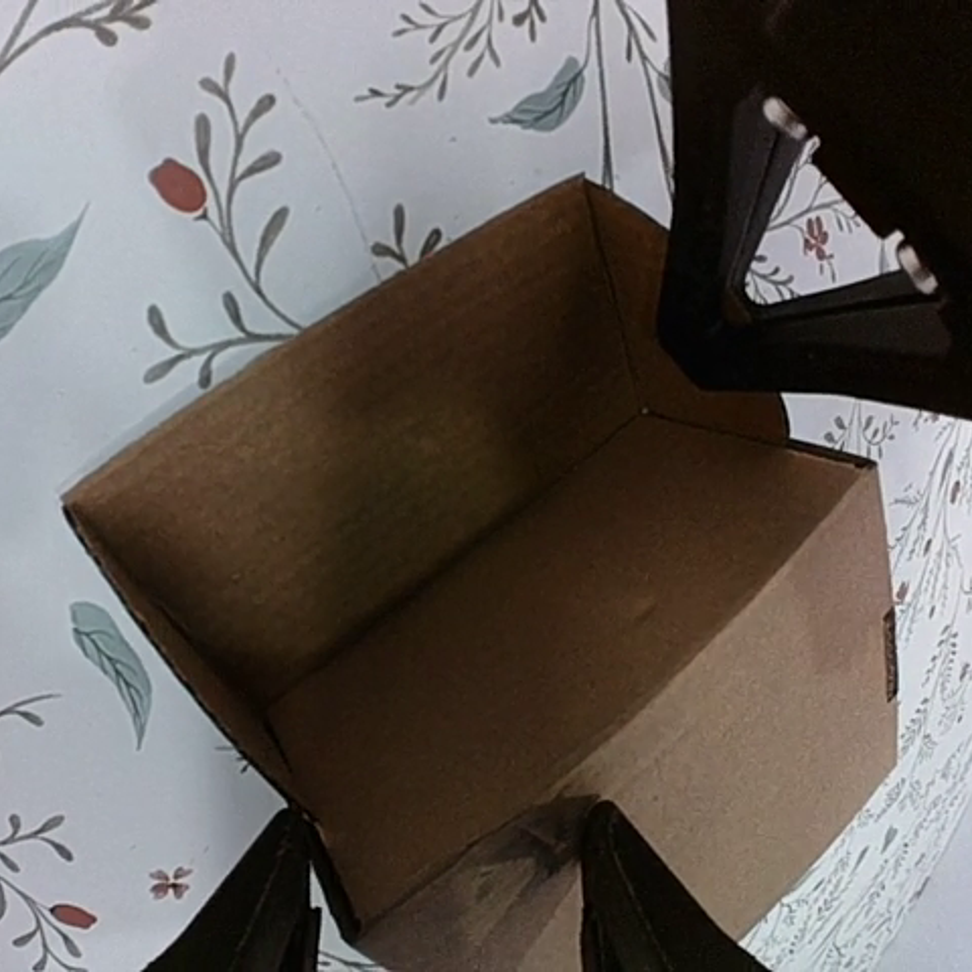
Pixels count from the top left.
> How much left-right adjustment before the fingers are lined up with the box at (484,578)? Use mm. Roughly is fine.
8 millimetres to the right
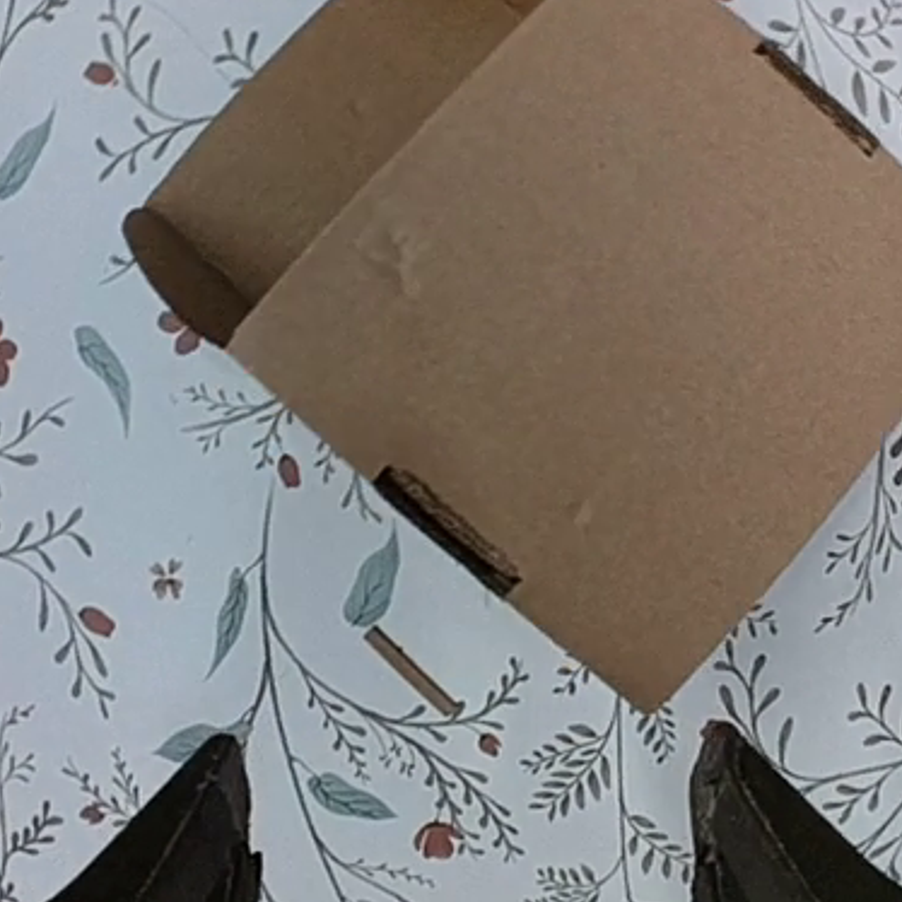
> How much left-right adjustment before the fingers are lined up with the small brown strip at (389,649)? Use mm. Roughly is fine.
18 millimetres to the left
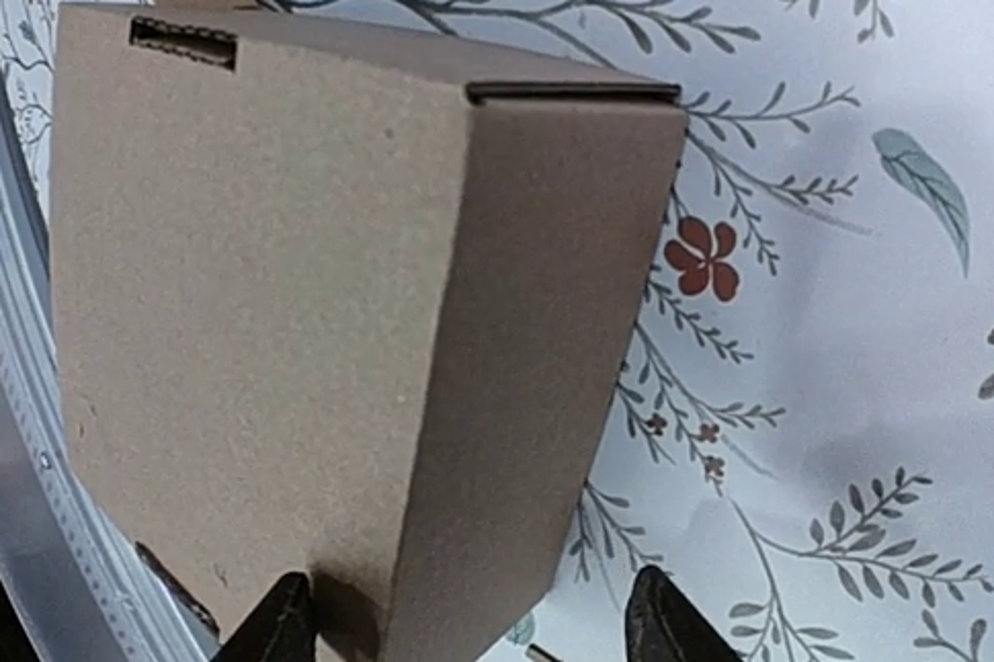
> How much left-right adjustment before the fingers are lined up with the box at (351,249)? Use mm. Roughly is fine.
13 millimetres to the left
